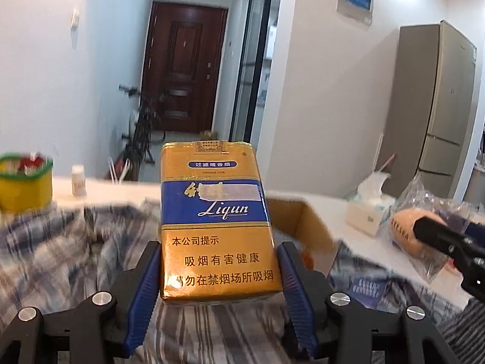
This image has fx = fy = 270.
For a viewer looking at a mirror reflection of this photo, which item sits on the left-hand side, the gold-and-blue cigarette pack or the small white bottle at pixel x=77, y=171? The gold-and-blue cigarette pack
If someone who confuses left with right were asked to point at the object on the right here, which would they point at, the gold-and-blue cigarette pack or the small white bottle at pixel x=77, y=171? The small white bottle
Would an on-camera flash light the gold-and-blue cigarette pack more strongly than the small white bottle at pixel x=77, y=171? Yes
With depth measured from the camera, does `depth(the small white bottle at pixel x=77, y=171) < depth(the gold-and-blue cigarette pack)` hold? No
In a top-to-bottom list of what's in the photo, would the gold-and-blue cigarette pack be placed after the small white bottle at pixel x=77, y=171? Yes
